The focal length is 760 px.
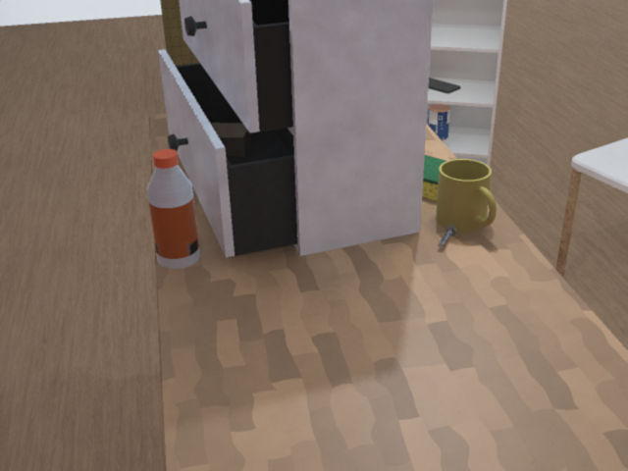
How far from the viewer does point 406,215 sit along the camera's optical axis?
3.426 ft

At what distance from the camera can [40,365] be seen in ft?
7.13

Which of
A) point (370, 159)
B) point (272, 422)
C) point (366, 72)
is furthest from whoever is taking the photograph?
point (370, 159)

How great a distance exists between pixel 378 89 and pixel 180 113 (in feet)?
1.19

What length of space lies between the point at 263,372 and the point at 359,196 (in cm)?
29.6

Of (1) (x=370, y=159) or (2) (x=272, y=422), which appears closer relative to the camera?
(2) (x=272, y=422)

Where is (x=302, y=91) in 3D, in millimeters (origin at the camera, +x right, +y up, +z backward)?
(-13, 171, -905)

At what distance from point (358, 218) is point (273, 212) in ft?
0.38

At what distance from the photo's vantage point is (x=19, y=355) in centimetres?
221.5

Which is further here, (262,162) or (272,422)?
(262,162)

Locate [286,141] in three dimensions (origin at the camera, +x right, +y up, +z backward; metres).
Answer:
(-0.048, 0.160, -1.292)

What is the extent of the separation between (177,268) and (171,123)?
1.251 feet

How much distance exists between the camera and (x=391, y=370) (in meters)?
0.81

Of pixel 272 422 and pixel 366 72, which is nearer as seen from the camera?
pixel 272 422

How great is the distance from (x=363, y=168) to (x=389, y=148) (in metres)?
0.04

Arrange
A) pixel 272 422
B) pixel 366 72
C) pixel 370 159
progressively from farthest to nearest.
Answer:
pixel 370 159 > pixel 366 72 > pixel 272 422

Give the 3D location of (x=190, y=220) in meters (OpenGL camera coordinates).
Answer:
(-0.159, 0.020, -0.977)

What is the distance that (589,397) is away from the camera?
0.77 metres

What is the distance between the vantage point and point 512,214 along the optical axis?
113.34 inches

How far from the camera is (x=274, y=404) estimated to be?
0.77 meters

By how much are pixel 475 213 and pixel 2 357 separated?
5.456 ft

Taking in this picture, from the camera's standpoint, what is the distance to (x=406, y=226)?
105.3 cm

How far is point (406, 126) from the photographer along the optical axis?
97.6cm
